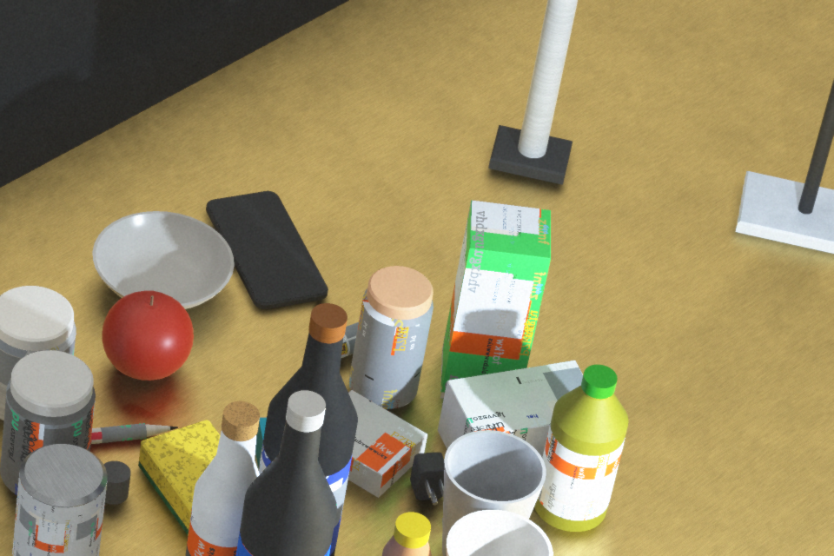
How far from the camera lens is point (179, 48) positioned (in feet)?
12.02

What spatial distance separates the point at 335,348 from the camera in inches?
113.21

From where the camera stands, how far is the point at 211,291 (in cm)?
329.1

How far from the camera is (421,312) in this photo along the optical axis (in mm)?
3154

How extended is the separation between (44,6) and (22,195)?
19.7 cm

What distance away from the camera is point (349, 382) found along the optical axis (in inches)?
127.37

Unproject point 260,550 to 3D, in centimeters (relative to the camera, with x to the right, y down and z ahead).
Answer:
(-12.7, 22.1, 285.5)

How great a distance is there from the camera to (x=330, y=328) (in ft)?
9.37

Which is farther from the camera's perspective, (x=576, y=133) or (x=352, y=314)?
(x=576, y=133)

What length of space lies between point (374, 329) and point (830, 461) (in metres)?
0.45

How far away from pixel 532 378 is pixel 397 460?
15.1 cm

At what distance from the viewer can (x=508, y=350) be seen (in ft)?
10.52

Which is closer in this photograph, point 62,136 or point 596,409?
point 596,409

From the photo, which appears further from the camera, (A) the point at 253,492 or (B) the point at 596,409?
(B) the point at 596,409

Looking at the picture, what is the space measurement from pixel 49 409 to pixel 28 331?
10.7 cm

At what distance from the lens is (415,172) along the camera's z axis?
3484 mm

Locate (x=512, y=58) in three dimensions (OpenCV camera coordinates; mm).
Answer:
(99, -227, 3640)
